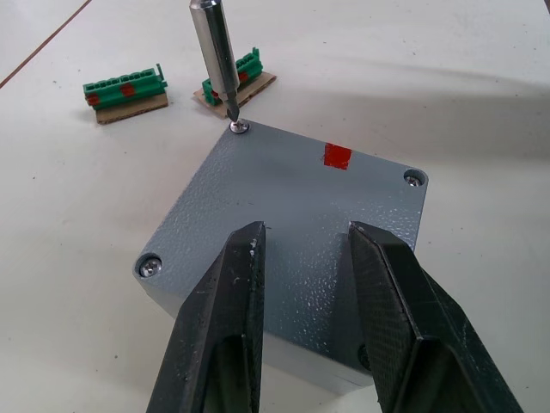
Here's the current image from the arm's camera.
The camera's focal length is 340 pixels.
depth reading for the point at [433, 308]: 6.2 cm
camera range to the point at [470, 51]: 25.4 cm
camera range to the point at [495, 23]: 27.4 cm
